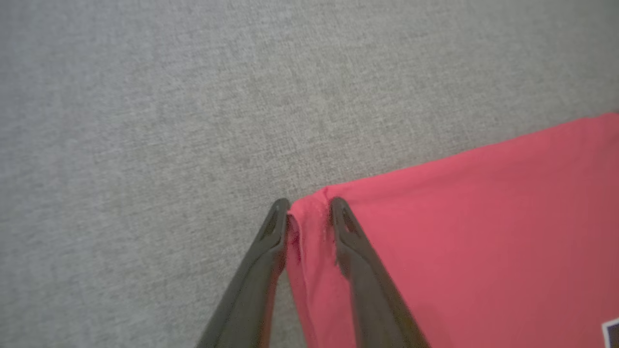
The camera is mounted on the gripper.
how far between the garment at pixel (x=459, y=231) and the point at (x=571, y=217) roughly 2.5 in
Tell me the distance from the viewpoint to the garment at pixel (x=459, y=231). Roughly 4.0 in from the viewpoint.
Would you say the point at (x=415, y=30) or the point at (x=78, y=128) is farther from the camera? The point at (x=415, y=30), I'd say.
